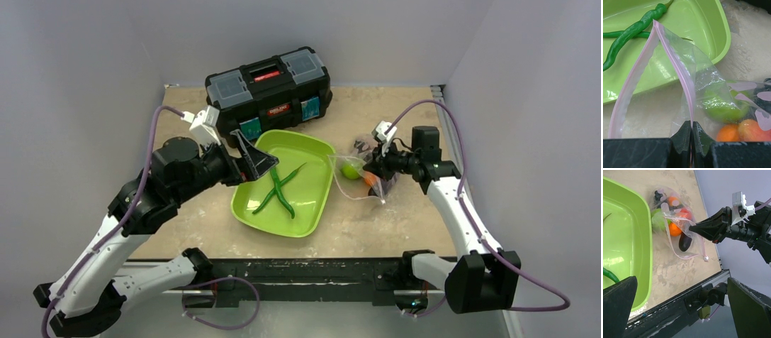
What depth would a depth sensor at the camera report for the pink zip strip at <685, 84>? I need it in metres. No need to be exact.
=> 0.13
Which sits closer to the camera, pixel <623, 101> or pixel <731, 99>, in this frame?
=> pixel <623, 101>
how far away is the mango at <760, 131> from the camera in this shot
I need it in metres. No need to be exact.
=> 0.20
Estimate how far from the lens pixel <631, 75> is. I need it in metres. No need to be exact.
=> 0.18
Measured from the camera, is pixel <684, 141> farther than pixel <745, 48>?
=> no
Camera-wise, pixel <611, 37> or pixel <761, 114>, which is closer?
=> pixel <761, 114>
